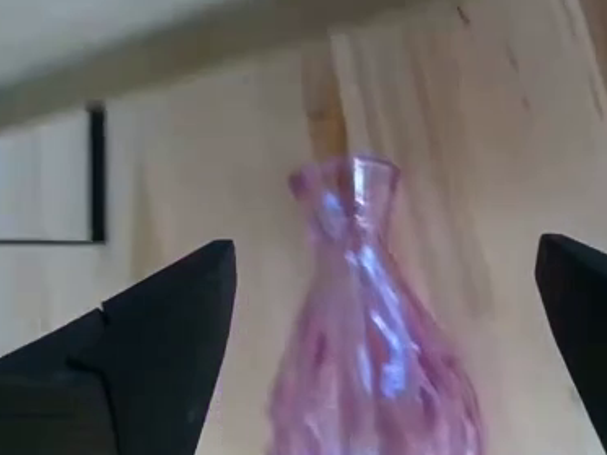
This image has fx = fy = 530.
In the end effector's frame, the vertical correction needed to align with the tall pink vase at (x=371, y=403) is 8.1 centimetres down.
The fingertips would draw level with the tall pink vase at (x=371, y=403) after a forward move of 4.2 centimetres.
